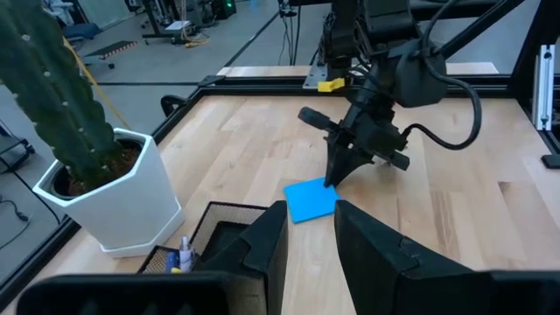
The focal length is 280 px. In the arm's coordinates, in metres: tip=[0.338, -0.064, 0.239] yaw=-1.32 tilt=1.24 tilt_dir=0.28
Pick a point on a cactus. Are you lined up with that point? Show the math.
Cactus: pixel (41, 78)
Spot straight below the gripper: below the image
Offset right in the image ≈ -0.237 m
Offset up in the image ≈ 0.179 m
Image right, in the arm's axes = (cos(yaw), sin(yaw)) = (cos(-1.32), sin(-1.32)) = (0.248, -0.969)
Image up, in the arm's axes = (-sin(yaw), cos(yaw)) = (0.969, 0.248)
Move = offset right · image right + offset up · image up = -0.237 · (0.248, -0.969) + 0.179 · (0.969, 0.248) = (0.115, 0.274) m
Target = tip + move = (0.338, -0.064) + (0.115, 0.274) = (0.453, 0.210) m
Length of the move = √(0.115² + 0.274²) = 0.297 m
Lined up (within 0.02 m)? 0.297 ≥ 0.02, so no
